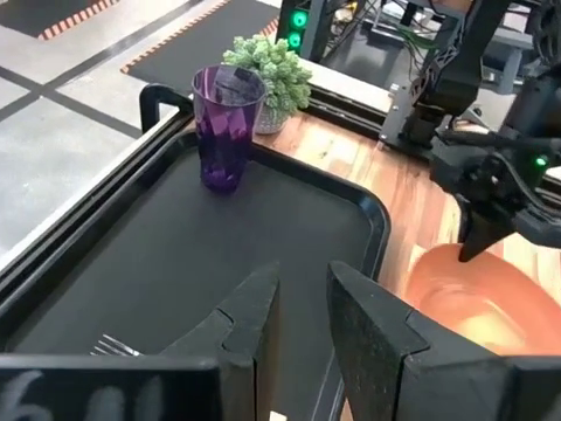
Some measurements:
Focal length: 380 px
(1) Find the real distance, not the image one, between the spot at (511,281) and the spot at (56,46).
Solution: 2575 mm
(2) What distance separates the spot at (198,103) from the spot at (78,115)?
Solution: 1678 mm
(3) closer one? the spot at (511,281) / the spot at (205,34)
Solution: The spot at (511,281)
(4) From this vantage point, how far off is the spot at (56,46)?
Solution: 2188 mm
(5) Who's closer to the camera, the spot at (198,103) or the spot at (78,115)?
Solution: The spot at (198,103)
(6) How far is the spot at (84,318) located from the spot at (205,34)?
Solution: 2577 mm
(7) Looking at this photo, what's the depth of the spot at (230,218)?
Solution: 531 mm
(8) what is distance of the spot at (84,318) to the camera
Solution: 404 mm
